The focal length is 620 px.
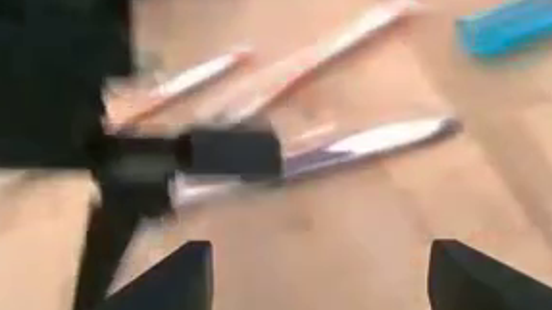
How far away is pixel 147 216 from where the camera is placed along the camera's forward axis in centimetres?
20.6

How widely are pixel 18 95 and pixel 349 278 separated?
17.5 centimetres

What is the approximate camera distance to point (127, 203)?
8.05 inches

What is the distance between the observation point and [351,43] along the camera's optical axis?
0.410 m

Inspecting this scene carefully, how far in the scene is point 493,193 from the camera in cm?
30.0

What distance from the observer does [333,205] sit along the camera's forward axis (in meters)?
0.321

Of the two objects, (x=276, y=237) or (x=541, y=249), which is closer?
(x=541, y=249)

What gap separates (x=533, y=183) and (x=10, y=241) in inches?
11.40

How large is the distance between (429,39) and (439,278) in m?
0.314

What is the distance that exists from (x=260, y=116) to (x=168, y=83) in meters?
0.085

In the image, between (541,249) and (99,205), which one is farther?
(541,249)

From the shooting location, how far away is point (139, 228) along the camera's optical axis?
210 mm

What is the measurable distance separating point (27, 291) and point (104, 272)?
0.147 meters

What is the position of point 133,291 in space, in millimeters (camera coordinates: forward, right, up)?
(83, -19, -18)

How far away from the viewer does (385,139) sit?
0.337 m

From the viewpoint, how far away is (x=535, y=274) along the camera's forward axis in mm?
266

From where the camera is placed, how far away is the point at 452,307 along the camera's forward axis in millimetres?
96

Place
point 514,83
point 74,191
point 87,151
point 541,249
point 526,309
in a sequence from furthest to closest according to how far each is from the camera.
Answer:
point 74,191
point 514,83
point 541,249
point 87,151
point 526,309

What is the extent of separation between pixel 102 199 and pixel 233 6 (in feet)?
1.016

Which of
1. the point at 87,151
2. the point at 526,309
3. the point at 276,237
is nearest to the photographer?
the point at 526,309

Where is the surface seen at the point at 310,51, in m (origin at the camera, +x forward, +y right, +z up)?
(0.415, 0.022, 0.069)

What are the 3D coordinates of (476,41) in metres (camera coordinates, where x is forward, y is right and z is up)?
(0.362, 0.115, 0.066)

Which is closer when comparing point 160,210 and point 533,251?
point 160,210
